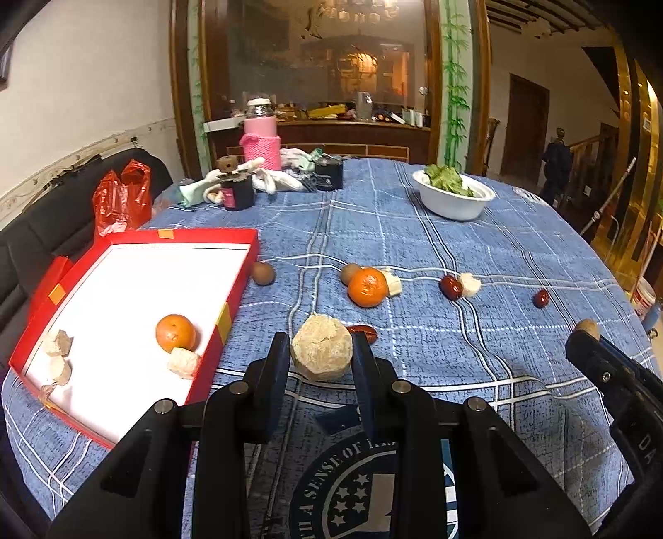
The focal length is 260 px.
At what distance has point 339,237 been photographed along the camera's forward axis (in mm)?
315

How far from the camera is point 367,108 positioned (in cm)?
101.9

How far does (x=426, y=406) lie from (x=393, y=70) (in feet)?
4.71

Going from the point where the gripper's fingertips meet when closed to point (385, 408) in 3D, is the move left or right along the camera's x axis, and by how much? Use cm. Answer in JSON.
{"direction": "right", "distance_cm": 2.1}

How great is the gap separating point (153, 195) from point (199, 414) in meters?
1.37

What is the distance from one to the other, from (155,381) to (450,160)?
4.856ft

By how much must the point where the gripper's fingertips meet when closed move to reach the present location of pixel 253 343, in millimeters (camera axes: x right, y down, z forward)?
(-52, 22, 63)

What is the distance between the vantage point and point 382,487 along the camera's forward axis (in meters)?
0.10

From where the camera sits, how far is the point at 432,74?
0.84m

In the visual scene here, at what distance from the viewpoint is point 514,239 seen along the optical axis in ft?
1.06

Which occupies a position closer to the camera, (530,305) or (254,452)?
(254,452)

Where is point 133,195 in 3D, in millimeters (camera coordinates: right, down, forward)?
(-616, -251, 660)

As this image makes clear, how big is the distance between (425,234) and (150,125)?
1794 millimetres

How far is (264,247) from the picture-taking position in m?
0.30

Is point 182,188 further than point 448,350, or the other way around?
point 182,188

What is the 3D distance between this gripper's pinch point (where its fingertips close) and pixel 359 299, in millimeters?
91

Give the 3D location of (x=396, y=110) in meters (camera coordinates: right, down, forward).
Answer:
(0.393, -0.813, 1.065)

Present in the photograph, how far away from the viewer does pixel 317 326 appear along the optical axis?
115mm

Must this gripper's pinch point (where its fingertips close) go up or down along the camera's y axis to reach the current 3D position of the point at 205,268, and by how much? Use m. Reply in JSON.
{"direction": "up", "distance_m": 0.039}

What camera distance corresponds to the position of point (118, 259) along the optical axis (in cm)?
28.3

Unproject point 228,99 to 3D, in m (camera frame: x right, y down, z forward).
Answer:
(-0.558, -1.055, 1.242)

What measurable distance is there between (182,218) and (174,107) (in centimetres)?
138.9

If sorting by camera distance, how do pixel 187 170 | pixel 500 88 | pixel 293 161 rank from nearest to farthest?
pixel 293 161, pixel 187 170, pixel 500 88

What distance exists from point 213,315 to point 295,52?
1464 mm

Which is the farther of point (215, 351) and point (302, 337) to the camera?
point (215, 351)

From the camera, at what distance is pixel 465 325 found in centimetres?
19.8

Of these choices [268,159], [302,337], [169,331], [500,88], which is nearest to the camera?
[302,337]
